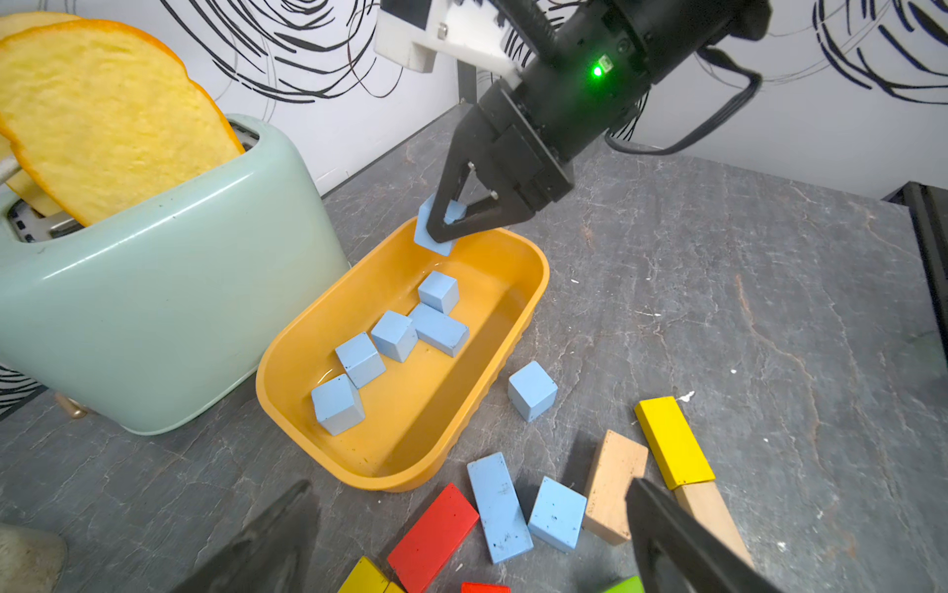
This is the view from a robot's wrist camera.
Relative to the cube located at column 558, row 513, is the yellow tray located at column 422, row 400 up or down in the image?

up

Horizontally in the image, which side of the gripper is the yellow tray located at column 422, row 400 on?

left

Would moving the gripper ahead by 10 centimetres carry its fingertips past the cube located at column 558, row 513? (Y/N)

Y

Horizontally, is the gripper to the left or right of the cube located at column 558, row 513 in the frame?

left

